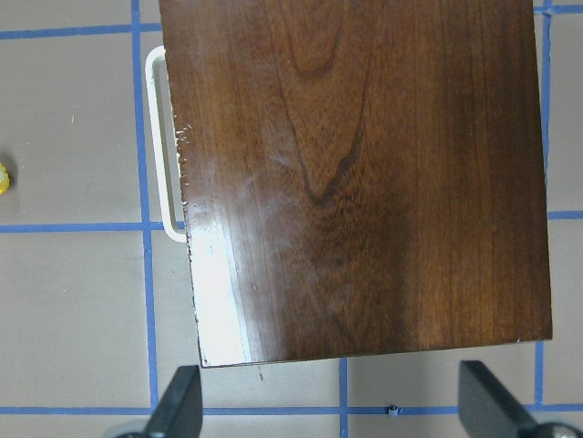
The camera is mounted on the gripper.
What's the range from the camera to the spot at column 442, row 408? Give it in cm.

52.6 centimetres

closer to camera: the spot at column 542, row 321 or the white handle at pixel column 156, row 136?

The spot at column 542, row 321

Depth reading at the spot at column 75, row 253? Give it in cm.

53.2 centimetres

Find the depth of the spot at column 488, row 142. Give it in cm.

29.8 centimetres

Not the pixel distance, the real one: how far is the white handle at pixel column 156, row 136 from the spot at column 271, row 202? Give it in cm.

15.7 centimetres

